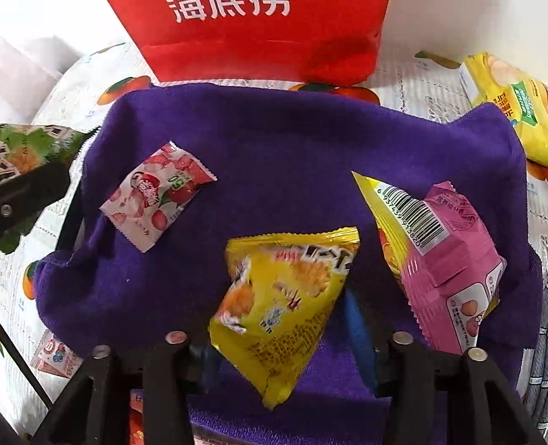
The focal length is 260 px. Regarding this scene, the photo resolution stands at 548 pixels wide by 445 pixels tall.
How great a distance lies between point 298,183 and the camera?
171 millimetres

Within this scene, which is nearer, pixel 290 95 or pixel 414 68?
pixel 290 95

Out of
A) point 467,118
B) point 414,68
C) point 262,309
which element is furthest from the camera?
point 414,68

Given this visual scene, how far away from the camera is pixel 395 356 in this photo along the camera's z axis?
66 millimetres

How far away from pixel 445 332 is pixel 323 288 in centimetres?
5.7

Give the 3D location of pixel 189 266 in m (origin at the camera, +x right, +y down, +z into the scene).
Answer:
(-0.055, 0.028, 0.162)

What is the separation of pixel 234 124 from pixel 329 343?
0.528 feet

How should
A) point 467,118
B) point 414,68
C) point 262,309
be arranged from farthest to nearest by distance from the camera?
1. point 414,68
2. point 467,118
3. point 262,309

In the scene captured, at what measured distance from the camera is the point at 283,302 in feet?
0.289

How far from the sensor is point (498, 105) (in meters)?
0.144

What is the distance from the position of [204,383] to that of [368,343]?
5.3 centimetres

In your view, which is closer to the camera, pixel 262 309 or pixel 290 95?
pixel 262 309

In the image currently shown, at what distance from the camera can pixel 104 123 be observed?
17.9 cm

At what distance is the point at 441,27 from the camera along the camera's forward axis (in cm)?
18.1

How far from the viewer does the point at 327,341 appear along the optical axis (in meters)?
0.139

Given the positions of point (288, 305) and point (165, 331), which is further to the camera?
point (165, 331)

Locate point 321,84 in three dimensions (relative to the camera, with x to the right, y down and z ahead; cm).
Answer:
(4.1, -12.4, 20.8)

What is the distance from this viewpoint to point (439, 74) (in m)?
0.204

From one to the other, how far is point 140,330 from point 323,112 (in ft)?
0.629

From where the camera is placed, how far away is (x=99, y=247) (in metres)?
0.170

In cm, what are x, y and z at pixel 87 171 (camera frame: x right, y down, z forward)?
(-14.8, -4.0, 16.5)

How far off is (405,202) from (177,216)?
14.1 centimetres

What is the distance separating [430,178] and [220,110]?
0.528 feet
